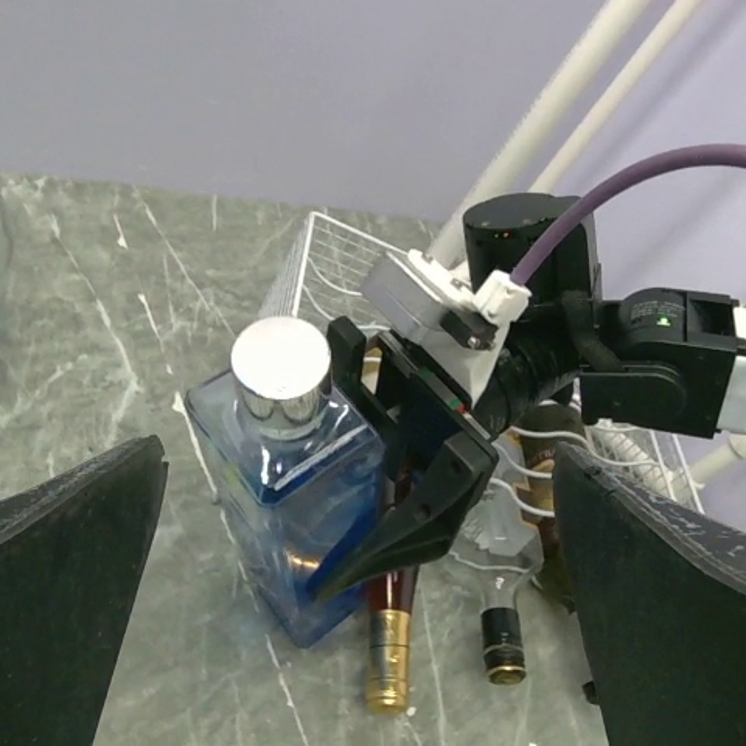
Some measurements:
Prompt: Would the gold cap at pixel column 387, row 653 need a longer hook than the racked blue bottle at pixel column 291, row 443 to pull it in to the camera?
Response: yes

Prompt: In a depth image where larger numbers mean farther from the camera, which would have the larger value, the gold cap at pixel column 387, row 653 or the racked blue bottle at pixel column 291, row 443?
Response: the gold cap

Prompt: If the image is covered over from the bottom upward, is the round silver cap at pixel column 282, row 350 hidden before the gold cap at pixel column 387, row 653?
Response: no

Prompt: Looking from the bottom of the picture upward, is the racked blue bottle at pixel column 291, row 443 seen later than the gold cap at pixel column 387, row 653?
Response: yes

